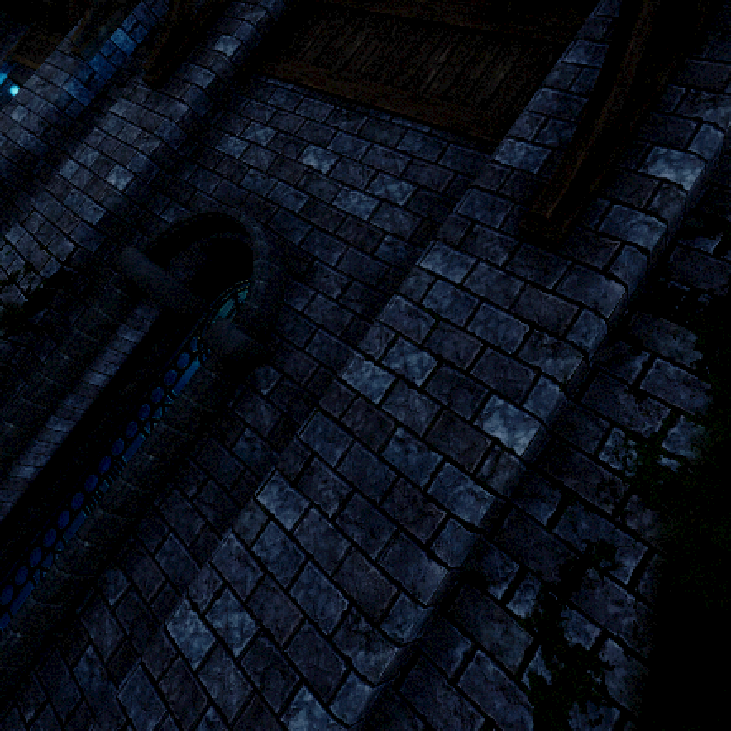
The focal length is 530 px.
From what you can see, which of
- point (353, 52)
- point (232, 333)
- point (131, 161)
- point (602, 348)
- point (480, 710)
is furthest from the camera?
point (131, 161)

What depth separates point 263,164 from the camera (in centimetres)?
411

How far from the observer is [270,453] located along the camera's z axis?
3220 millimetres

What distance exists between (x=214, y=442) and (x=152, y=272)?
1.43m

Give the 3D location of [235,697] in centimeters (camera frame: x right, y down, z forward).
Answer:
(-57, 145, 255)

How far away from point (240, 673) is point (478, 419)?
5.15 feet

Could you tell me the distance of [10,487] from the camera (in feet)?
13.5

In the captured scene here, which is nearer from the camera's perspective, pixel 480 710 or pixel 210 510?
pixel 480 710

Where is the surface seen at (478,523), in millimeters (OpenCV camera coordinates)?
(499, 674, 2376)

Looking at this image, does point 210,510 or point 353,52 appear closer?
point 210,510

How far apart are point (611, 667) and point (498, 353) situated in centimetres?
134

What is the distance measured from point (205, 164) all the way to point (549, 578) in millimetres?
3975

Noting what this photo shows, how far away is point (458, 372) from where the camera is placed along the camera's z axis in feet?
8.41

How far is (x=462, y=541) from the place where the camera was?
7.74 feet

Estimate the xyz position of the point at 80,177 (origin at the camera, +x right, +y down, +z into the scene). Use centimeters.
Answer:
(-252, -168, 464)

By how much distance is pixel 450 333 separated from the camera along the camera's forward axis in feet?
8.69

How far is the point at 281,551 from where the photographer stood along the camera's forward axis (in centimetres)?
267

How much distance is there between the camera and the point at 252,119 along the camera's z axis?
4.37 m

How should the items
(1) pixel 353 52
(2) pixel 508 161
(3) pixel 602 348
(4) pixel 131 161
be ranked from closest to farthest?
1. (3) pixel 602 348
2. (2) pixel 508 161
3. (1) pixel 353 52
4. (4) pixel 131 161

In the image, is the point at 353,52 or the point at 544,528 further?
the point at 353,52

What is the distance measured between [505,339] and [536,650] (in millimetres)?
1331

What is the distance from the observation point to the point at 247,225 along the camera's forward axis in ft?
11.6

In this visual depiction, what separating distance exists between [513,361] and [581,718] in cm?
144
